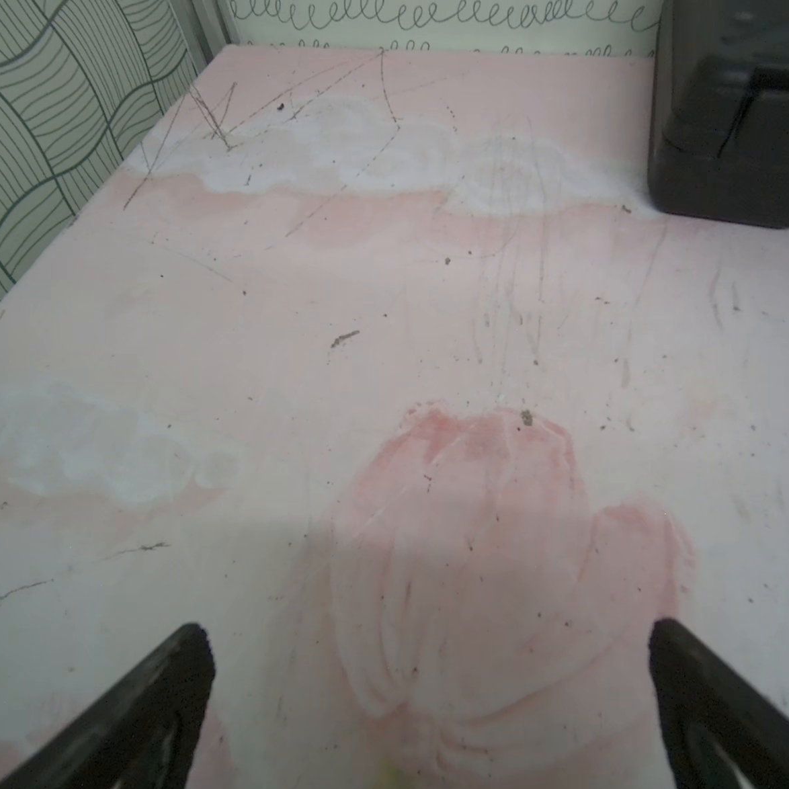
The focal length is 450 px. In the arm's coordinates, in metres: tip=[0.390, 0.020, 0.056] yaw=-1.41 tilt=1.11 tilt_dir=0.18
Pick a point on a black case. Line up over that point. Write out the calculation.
Black case: at (771, 140)
Where the gripper would land: (438, 676)
Error right in the picture ≈ 0.139 m
Error up in the picture ≈ 0.168 m
Picture right, in the arm's axes = (cos(yaw), sin(yaw)) = (cos(-1.41), sin(-1.41)) = (0.160, -0.987)
Picture up, in the arm's axes = (-sin(yaw), cos(yaw)) = (0.987, 0.160)
Move = error right * picture right + error up * picture up = 0.139 * (0.160, -0.987) + 0.168 * (0.987, 0.160) = (0.188, -0.110) m
Target = tip + move = (0.390, 0.020) + (0.188, -0.110) = (0.578, -0.090) m
Distance to move = sqrt(0.188^2 + (-0.110)^2) = 0.218 m
Lined up before the move (within 0.02 m)? 0.218 >= 0.02, so no
